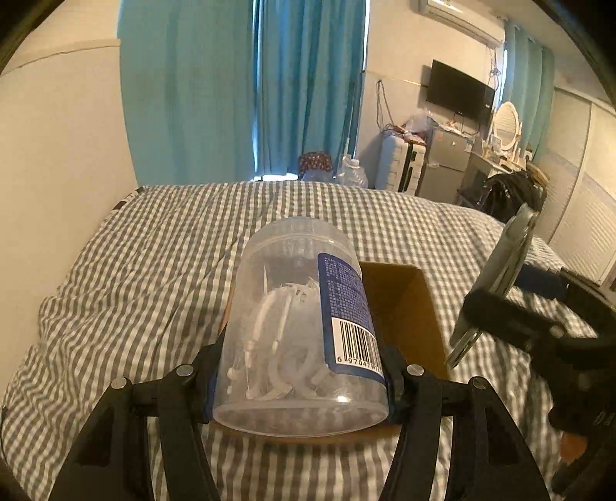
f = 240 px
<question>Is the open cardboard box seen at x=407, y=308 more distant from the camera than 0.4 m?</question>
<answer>no</answer>
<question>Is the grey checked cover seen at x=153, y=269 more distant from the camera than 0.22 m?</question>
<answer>yes</answer>
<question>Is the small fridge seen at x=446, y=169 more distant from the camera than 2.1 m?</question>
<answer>no</answer>
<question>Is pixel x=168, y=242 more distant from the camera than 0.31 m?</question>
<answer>yes</answer>
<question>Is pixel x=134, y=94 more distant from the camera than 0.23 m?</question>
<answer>yes</answer>
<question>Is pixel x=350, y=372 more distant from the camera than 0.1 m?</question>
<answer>no</answer>
